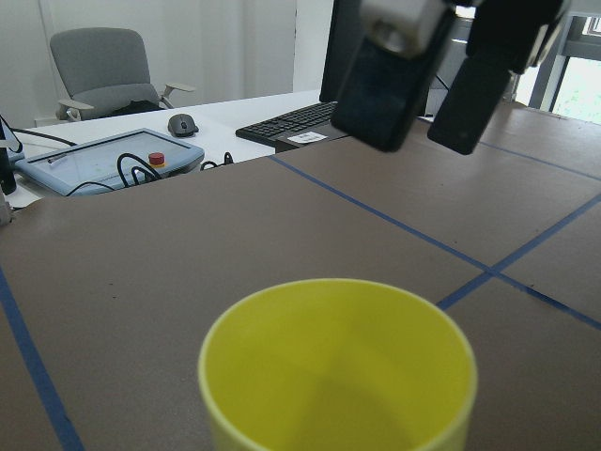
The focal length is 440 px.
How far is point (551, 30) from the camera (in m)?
0.180
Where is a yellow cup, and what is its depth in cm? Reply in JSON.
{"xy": [320, 364], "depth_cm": 15.6}
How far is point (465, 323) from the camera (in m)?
0.390
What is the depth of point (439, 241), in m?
0.515
